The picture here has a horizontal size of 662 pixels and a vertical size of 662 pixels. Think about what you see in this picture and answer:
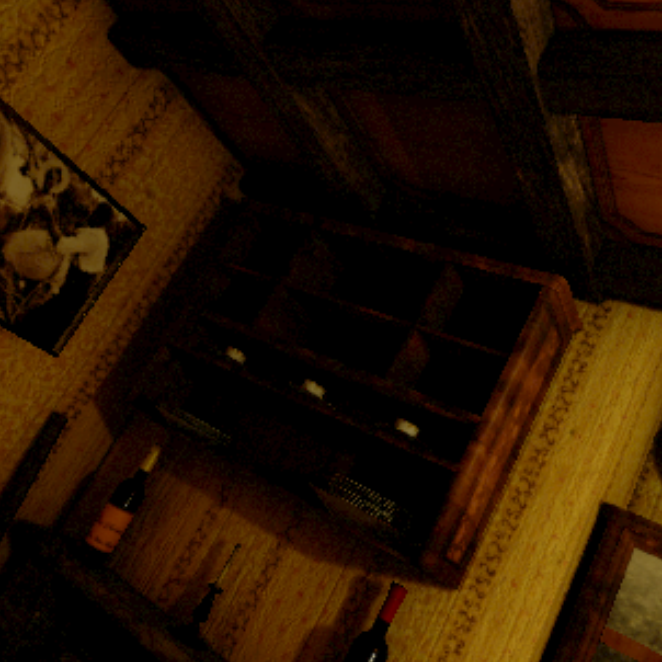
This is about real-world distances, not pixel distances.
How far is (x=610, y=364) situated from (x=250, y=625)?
4.73ft

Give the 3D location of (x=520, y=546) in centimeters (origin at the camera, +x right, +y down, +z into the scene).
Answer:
(57, 64, 209)

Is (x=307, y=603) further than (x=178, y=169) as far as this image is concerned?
No

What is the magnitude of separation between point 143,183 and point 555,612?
2081 mm

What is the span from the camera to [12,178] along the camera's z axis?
7.71 ft

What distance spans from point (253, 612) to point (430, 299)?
1.18 meters

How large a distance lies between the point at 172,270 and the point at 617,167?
184cm

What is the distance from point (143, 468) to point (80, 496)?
426 millimetres

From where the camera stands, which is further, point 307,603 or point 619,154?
point 307,603

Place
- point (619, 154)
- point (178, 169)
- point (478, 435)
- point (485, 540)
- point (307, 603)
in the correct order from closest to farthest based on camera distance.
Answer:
1. point (619, 154)
2. point (478, 435)
3. point (485, 540)
4. point (307, 603)
5. point (178, 169)

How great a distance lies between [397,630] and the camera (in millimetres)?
2139

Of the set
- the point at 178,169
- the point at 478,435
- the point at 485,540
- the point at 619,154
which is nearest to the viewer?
the point at 619,154

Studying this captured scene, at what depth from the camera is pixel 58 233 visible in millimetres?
2530

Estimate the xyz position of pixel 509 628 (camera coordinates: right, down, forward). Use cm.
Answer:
(51, 84, 200)

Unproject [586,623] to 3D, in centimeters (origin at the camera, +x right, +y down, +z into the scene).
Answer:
(74, 83, 201)

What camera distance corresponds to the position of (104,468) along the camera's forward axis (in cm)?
296

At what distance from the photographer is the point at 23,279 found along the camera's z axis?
2.48 m

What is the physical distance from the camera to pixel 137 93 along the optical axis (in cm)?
260

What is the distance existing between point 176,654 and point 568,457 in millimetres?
1325

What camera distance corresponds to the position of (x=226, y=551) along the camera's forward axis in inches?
99.5

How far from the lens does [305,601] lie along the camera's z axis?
2.31m

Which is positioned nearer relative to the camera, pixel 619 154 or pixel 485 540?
pixel 619 154

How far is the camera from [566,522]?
206 cm
